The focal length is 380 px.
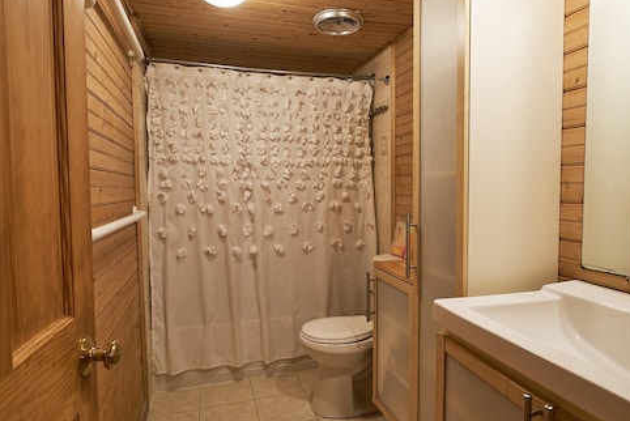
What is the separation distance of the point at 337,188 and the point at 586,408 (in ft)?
7.19

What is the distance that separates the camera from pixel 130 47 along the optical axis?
2072mm

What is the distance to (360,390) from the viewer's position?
99.5 inches

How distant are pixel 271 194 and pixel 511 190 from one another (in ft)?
5.52

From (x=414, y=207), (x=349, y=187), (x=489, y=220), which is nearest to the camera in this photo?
(x=489, y=220)

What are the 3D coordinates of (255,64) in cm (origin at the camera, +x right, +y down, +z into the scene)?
(-47, -116, 305)

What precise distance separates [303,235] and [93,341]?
1.97 m

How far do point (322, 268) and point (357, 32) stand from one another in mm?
1635

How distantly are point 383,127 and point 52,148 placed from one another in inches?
90.9

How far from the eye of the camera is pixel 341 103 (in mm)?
2761

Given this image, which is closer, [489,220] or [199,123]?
[489,220]

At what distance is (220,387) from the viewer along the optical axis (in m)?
2.65

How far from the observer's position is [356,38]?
2.55m

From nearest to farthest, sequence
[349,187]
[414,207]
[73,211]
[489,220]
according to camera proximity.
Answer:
[73,211] → [489,220] → [414,207] → [349,187]

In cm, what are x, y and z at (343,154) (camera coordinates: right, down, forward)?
(21, -41, 278)

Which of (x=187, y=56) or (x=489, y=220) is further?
(x=187, y=56)

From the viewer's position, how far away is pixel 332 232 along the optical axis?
2811 mm

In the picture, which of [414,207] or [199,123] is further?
[199,123]

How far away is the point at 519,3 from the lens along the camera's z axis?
128cm

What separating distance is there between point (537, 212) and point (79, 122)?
1.42m

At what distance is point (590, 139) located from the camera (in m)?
1.27

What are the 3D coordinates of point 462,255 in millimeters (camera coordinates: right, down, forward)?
(506, 154, 1273)

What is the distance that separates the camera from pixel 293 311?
2784mm
